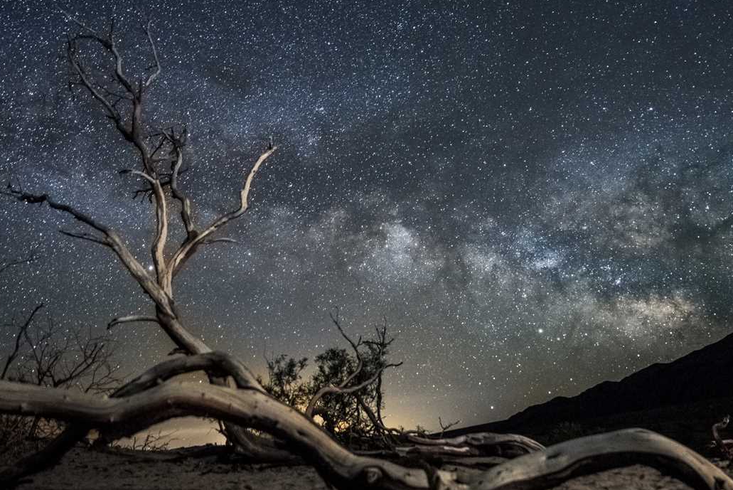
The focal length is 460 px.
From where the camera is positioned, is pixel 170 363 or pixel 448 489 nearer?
pixel 448 489

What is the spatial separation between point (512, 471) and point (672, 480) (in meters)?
3.47

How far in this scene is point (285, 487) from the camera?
19.1 ft

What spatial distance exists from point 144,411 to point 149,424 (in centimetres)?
26

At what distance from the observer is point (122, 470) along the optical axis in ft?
24.1

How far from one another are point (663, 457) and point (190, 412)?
4.00 metres

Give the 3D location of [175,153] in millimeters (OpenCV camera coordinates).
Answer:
(-3597, -1727, 9126)

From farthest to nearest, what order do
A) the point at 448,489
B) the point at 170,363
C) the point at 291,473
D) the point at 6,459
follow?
the point at 6,459 > the point at 291,473 > the point at 170,363 > the point at 448,489

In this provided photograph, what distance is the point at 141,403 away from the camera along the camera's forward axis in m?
3.82

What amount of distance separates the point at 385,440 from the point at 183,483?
12.4ft

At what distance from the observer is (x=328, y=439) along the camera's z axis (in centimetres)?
387

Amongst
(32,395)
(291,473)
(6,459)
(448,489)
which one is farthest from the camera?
(6,459)

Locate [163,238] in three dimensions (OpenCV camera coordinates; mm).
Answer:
(-3296, -100, 7849)

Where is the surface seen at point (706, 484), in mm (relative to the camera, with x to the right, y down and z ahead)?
(2966, 2092, 3858)

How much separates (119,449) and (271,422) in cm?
761

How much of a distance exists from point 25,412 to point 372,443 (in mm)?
6969

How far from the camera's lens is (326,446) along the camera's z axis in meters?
3.82

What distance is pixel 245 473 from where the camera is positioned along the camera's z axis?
277 inches

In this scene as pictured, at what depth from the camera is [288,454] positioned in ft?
22.8

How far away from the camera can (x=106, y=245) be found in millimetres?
7091

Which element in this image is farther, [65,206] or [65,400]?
[65,206]

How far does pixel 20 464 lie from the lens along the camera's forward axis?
460cm

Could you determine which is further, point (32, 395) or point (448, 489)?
point (32, 395)
